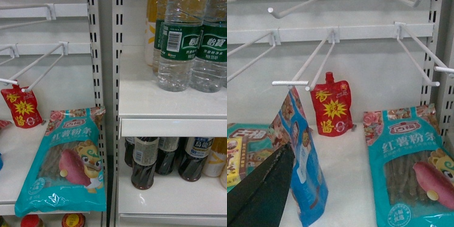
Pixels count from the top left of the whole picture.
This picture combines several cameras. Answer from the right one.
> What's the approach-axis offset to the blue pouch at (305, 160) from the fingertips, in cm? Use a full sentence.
Ignoring sideways offset, the blue pouch at (305, 160) is ahead of the fingertips along the approach axis by 22.5 cm.
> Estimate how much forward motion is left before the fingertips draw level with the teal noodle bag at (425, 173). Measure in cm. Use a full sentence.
In the gripper's forward direction, the gap from the tips to the teal noodle bag at (425, 173) measures 25.1 cm.
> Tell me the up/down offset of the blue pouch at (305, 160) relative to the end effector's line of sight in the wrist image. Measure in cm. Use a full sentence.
The gripper's vertical error to the blue pouch at (305, 160), expressed in its own frame, is 22.5 cm down.
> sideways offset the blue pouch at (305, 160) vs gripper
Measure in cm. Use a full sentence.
Seen from the wrist camera, the blue pouch at (305, 160) is offset from the fingertips by 11.5 cm left.
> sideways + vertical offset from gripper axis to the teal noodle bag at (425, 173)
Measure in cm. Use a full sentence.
The end effector points straight at the teal noodle bag at (425, 173) after shifting 9.9 cm right and 28.6 cm down.
